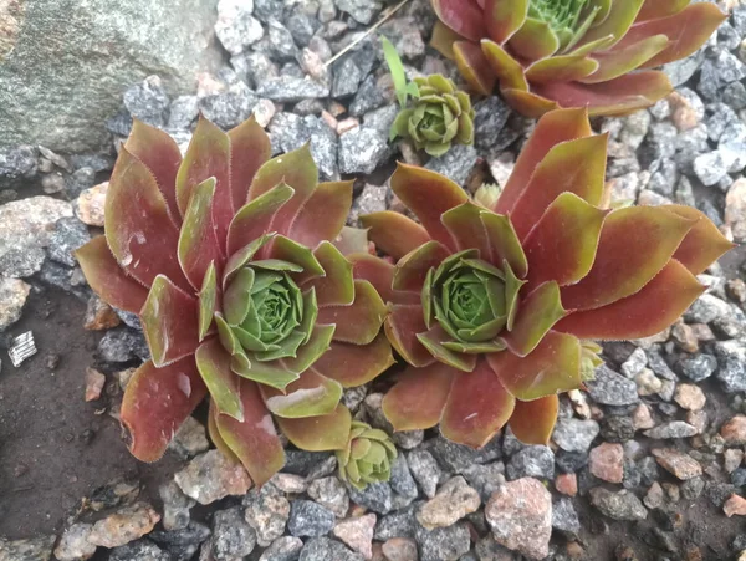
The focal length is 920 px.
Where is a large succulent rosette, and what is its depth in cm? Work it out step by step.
Location: (526, 285)
Edge pixels: (384, 401), (686, 207)
Apparent size = √((686 - 384)² + (401 - 207)²) = 359 px
True size ≈ 12.6 cm
Distance = focal length · true size / apparent size = 920 · 12.6 / 359 = 32.3 cm
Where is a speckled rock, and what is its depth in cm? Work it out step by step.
Location: (213, 478)
Edge pixels: (174, 478), (250, 479)
Apparent size = √((250 - 174)² + (479 - 478)²) = 76 px
True size ≈ 2.7 cm
Distance = focal length · true size / apparent size = 920 · 2.7 / 76 = 32.7 cm
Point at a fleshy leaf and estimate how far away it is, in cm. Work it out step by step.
Location: (639, 309)
Edge pixels: (558, 330), (699, 284)
Apparent size = √((699 - 558)² + (330 - 284)²) = 148 px
True size ≈ 5.0 cm
Distance = focal length · true size / apparent size = 920 · 5.0 / 148 = 31.1 cm
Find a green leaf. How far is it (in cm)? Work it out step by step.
Location: (398, 72)
Edge pixels: (383, 36), (405, 105)
Apparent size = √((405 - 383)² + (105 - 36)²) = 72 px
True size ≈ 3.0 cm
Distance = focal length · true size / apparent size = 920 · 3.0 / 72 = 38.3 cm
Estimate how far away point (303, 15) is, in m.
0.416
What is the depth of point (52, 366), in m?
0.339
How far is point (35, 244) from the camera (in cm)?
35.1
